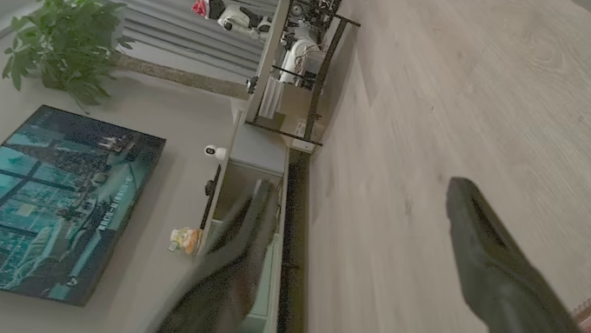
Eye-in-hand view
### Which is closer: the spot at [179, 35], the spot at [322, 121]?
The spot at [322, 121], by the look of it.

### The spot at [126, 228] and the spot at [69, 30]: which is further from the camera?
That's the spot at [69, 30].

### the camera and the spot at [386, 63] more than 3 feet apart? Answer yes or no.
yes

### Estimate the distance that separates the spot at [179, 35] and the spot at [36, 273]. Give it in feet. Roughly is fine.
Around 8 feet.

